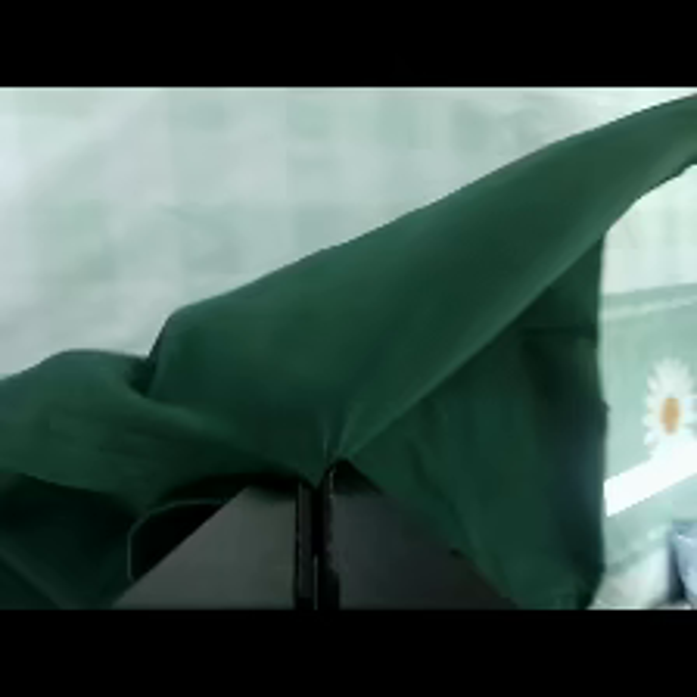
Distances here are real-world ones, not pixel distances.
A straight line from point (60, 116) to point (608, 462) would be fifty-five centimetres long.
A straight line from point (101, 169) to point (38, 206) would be four centimetres long.
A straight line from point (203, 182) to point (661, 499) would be fifty-nine centimetres long.
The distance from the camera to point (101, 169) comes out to thirty-seven centimetres.
